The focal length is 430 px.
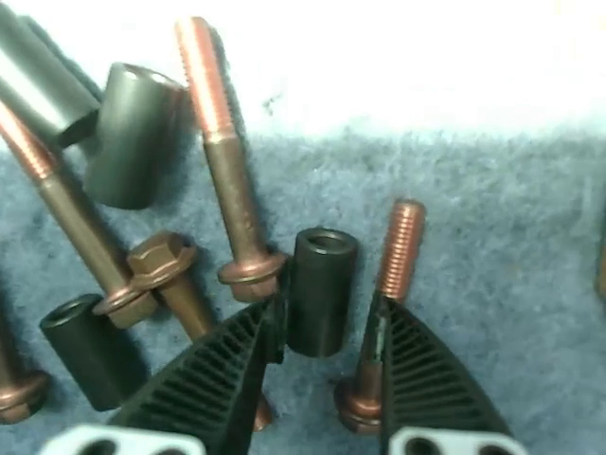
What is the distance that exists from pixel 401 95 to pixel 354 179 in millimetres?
25

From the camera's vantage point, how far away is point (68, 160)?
0.121 metres

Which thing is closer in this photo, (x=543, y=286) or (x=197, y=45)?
(x=197, y=45)

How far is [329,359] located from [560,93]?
101 mm

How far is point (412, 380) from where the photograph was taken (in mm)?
91

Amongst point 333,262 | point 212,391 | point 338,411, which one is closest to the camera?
point 212,391

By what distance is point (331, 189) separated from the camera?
120 mm

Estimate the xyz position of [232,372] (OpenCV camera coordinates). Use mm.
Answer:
(-18, 32, 95)

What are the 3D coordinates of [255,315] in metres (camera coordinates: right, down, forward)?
(-0.016, 0.024, 0.118)

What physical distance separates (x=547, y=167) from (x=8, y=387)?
0.176 meters

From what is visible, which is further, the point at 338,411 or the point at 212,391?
the point at 338,411

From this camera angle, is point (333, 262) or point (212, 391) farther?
point (333, 262)

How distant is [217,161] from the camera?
0.111 metres

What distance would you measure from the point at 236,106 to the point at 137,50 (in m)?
0.028

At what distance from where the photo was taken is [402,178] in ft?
0.387

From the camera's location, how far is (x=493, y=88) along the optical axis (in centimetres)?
10.9

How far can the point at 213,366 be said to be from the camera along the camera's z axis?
9.7 cm

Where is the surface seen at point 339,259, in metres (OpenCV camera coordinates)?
(0.007, 0.009, 0.115)

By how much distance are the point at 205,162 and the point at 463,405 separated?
8.7cm

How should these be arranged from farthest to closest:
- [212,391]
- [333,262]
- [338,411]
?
[338,411]
[333,262]
[212,391]

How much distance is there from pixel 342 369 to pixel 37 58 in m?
0.122

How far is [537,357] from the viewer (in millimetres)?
136

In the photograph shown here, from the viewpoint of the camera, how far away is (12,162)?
0.122 m
